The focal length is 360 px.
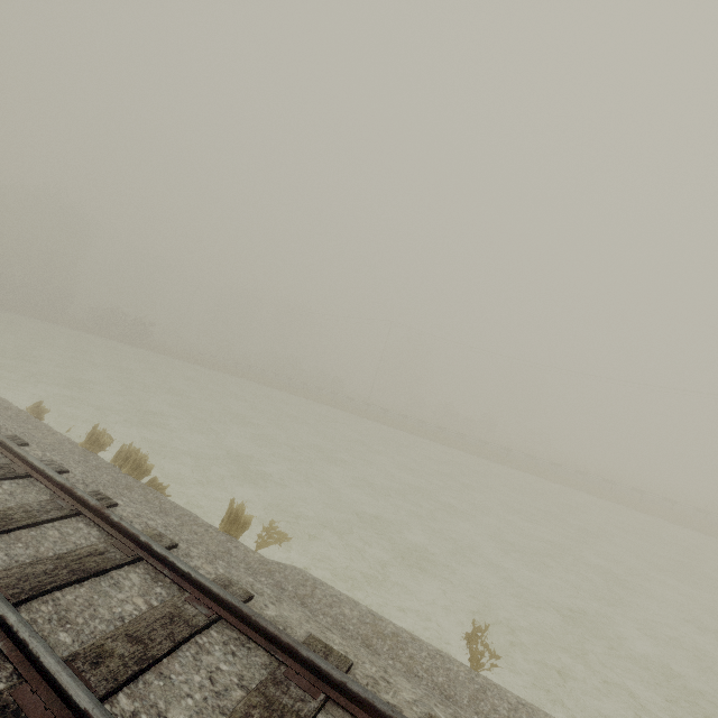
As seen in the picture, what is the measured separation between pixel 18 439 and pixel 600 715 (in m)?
11.5

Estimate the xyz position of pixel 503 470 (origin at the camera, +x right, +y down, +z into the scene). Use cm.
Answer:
(1126, 872, 2803)

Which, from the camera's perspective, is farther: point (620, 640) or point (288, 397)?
point (288, 397)

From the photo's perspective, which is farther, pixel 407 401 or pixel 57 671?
pixel 407 401

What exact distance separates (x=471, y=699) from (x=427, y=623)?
3316 millimetres

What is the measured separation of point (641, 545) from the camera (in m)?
17.1

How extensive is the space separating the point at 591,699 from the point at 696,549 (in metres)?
20.0

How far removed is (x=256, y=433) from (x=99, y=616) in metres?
15.0

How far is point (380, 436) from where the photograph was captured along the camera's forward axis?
27.7 meters

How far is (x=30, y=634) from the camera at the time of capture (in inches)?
116

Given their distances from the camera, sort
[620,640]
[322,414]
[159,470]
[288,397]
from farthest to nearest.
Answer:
[288,397] → [322,414] → [159,470] → [620,640]

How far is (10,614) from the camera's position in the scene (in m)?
3.08

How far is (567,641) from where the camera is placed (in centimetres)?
786

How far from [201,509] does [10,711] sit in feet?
22.1

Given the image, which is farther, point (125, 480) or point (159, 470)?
point (159, 470)

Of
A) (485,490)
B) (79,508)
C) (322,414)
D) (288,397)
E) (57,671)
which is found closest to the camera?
(57,671)

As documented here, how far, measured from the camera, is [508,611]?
836 cm
